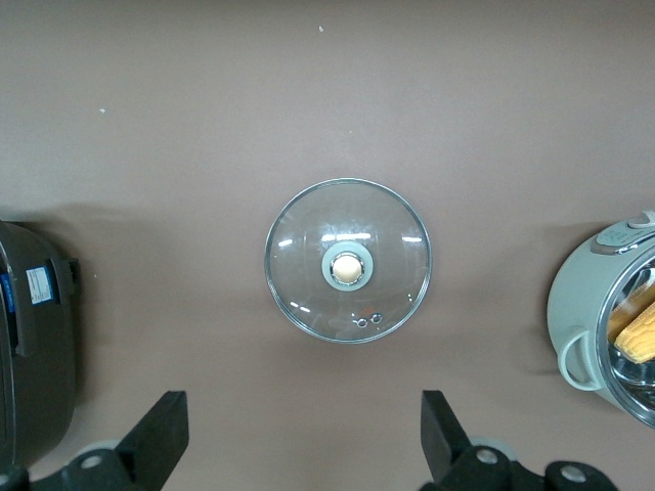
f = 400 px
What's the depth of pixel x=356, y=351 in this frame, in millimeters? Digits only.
582
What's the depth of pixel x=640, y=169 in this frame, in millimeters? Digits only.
534
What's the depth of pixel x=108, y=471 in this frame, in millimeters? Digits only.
100
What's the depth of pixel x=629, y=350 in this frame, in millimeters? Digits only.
472
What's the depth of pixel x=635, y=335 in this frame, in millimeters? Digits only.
475
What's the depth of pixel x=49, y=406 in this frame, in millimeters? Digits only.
529
